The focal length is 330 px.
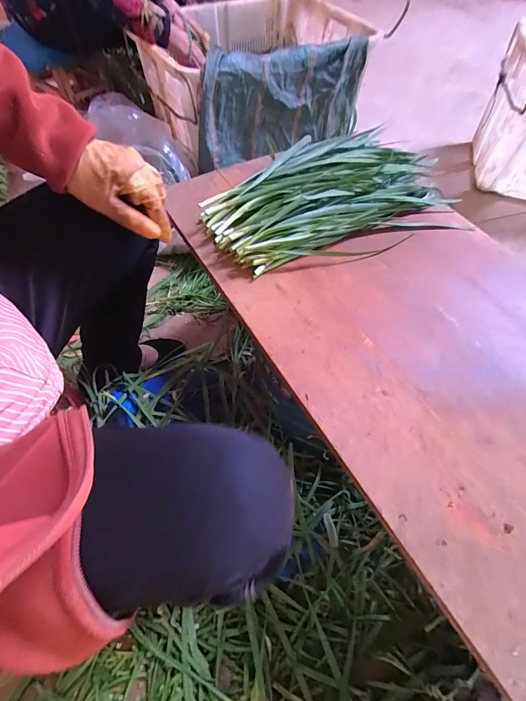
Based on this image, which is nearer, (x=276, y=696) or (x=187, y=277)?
(x=276, y=696)

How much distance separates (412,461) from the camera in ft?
1.085

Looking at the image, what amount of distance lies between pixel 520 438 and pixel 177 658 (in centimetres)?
55.6

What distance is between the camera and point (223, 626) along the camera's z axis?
51.8 cm

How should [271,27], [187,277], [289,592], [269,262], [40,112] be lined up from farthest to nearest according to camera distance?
[271,27] > [187,277] > [289,592] > [269,262] > [40,112]

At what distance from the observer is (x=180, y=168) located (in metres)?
0.844

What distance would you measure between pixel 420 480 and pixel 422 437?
0.042 meters

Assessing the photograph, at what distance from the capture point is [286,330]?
40.6 cm

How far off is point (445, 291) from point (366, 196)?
0.623 ft

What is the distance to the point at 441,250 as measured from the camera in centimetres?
49.2

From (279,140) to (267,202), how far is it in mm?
701

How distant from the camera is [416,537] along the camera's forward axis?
0.979ft

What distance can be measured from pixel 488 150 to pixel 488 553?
1217mm

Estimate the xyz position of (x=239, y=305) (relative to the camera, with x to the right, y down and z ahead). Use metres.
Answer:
(-0.031, -0.058, 0.430)

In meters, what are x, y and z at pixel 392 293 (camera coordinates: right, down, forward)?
(0.172, -0.076, 0.441)

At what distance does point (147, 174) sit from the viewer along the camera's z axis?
370mm

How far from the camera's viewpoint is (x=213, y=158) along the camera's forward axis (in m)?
0.918

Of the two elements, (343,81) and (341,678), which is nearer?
(341,678)

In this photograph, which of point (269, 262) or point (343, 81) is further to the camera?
point (343, 81)

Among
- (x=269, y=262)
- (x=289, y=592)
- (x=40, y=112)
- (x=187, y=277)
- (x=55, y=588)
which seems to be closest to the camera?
(x=55, y=588)

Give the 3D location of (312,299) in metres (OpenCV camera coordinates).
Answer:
(0.064, -0.066, 0.433)

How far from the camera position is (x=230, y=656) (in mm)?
503

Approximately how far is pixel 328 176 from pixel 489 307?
0.949 ft
